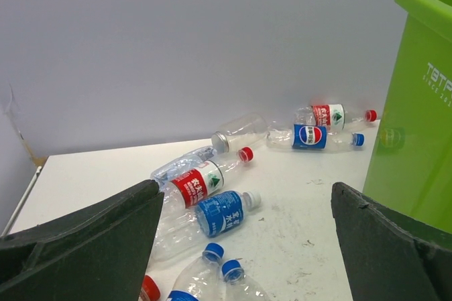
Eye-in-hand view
Mirror this picture across its vertical midline: is the blue-capped bottle at column 296, row 137 now right or left of centre?
1) left
2) right
1)
If you had to point to where the blue-capped bottle at column 296, row 137 isn't, would you point left or right of centre?
1) right
2) left
2)
